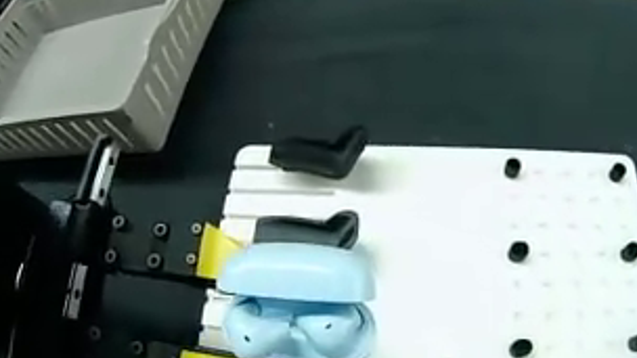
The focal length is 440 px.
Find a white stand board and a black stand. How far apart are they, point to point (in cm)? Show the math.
White stand board: pixel (566, 214), depth ≈ 27.6 cm
Black stand: pixel (319, 151), depth ≈ 28.5 cm
Difference across the image ≈ 17.0 cm
Depth difference = 28.5 - 27.6 = 0.9 cm
Total distance = √(difference across the image² + depth difference²) = √(17.0² + 0.9²) = 17.0 cm
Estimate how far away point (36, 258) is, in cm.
14.3
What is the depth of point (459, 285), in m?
0.264
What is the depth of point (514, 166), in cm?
29.0
